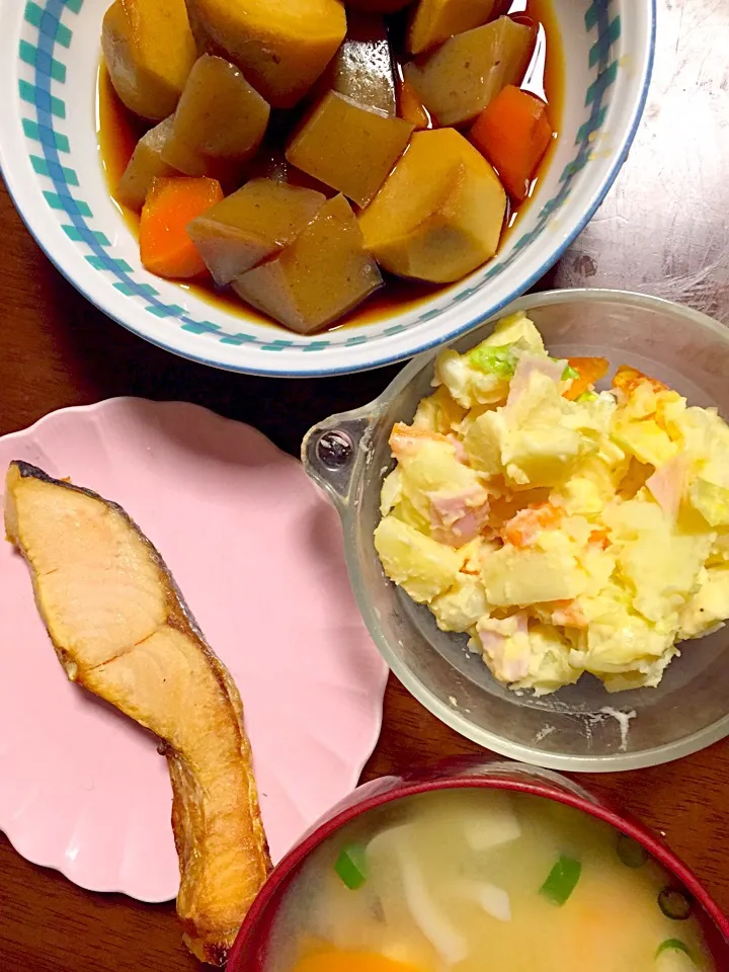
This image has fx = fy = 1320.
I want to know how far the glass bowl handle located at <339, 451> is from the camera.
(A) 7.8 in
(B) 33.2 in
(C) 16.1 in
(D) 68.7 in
(C)
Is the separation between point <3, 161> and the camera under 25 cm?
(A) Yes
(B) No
(B)
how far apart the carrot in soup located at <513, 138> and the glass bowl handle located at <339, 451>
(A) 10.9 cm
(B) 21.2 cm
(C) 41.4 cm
(A)
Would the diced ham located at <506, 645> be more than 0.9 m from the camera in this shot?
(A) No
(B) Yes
(A)
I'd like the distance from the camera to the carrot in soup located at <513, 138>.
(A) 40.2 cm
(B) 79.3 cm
(A)
